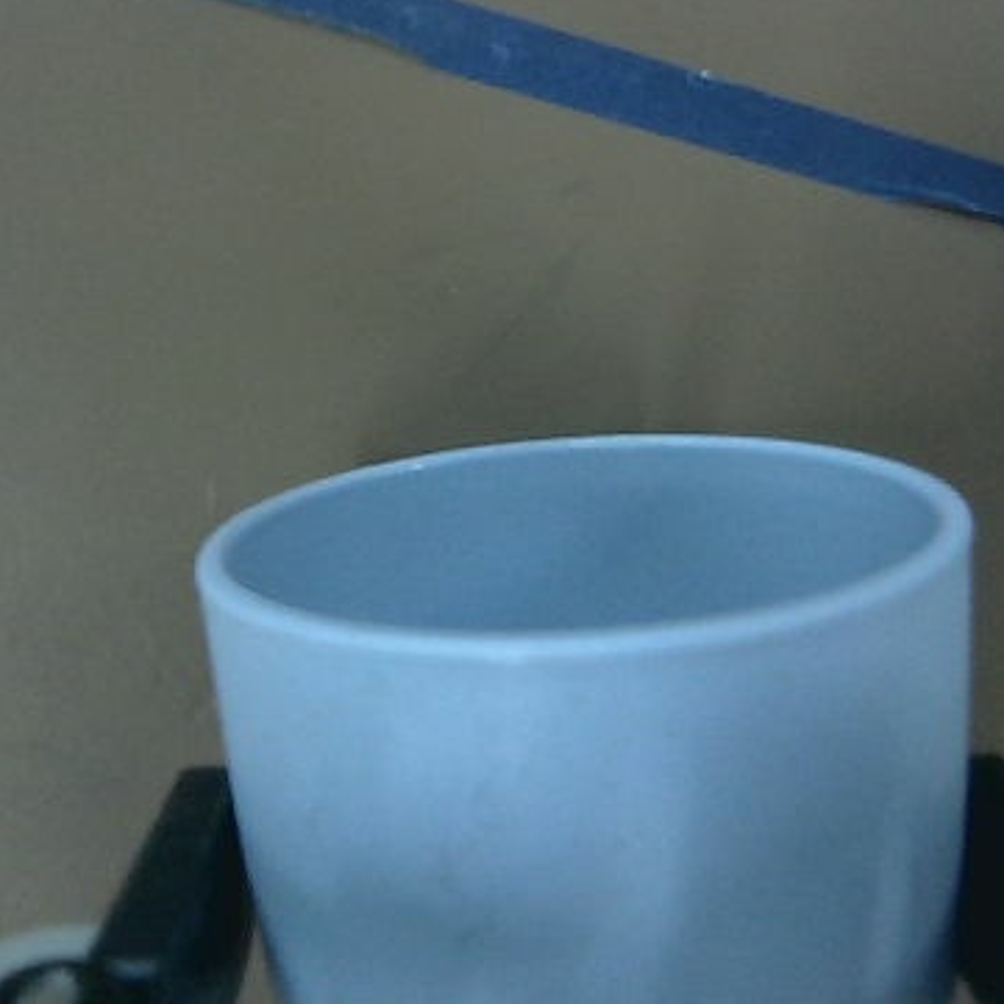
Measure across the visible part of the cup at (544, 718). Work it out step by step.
Real size ≈ 7.6 cm
Endpoints: (223, 718), (966, 718)
Size in the image = 966 − 223 = 743 px
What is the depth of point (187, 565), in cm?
16.8
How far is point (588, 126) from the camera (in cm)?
17.7
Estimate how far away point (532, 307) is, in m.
0.175
